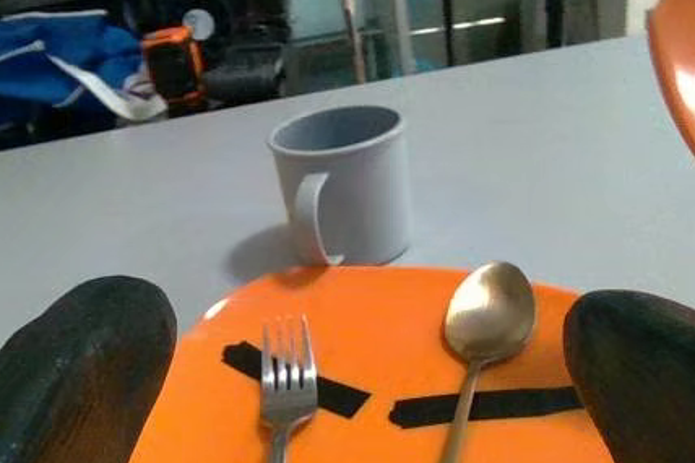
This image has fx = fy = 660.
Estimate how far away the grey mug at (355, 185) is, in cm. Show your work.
Real size ≈ 7.5 cm
Edges: (281, 190), (406, 182)
Apparent size = √((406 − 281)² + (190 − 182)²) = 125 px
Distance from the camera = focal length × real size / apparent size = 660 × 7.5 / 125 = 39.6 cm
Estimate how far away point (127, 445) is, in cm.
8.7
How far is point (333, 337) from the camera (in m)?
0.330
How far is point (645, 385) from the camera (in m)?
0.082
